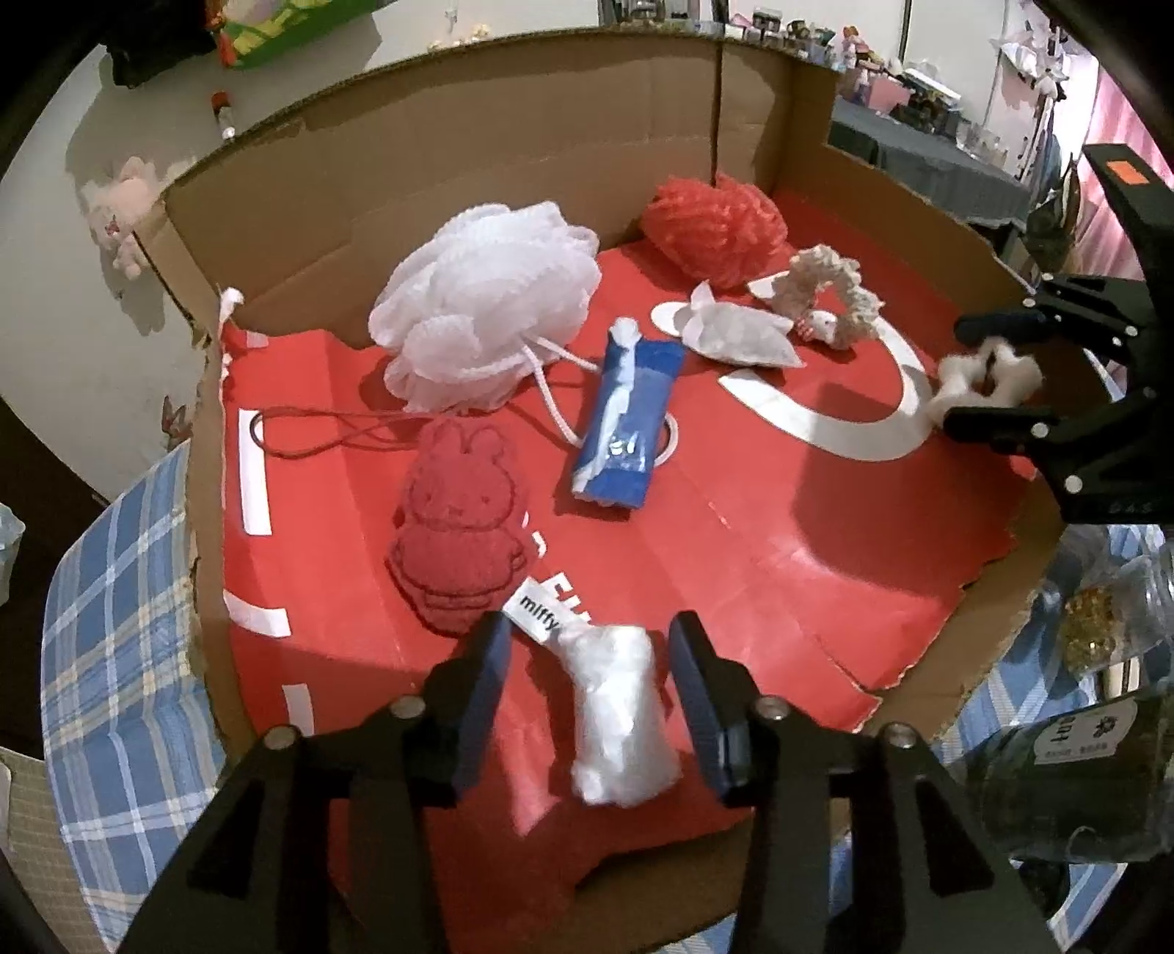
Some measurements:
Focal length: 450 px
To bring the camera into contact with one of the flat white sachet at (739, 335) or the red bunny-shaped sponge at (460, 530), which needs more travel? The flat white sachet
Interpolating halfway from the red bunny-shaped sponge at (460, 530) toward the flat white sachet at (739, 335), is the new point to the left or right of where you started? Right
